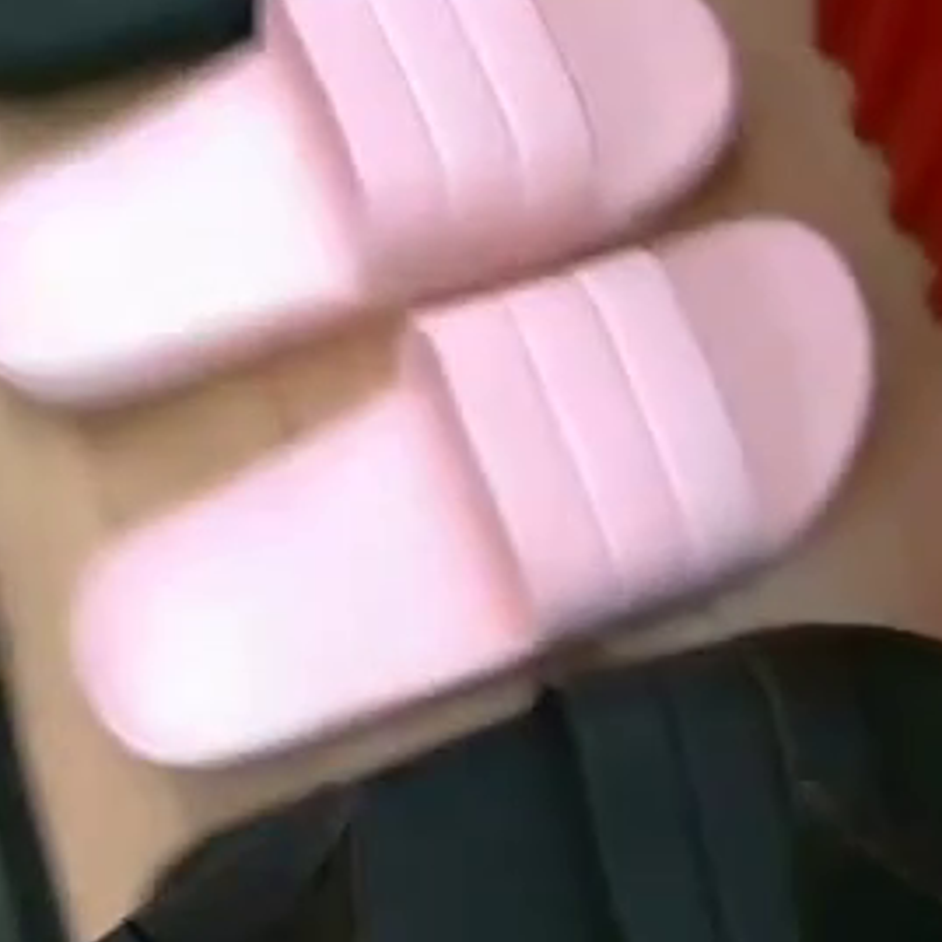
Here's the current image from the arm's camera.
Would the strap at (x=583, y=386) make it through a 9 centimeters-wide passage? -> yep
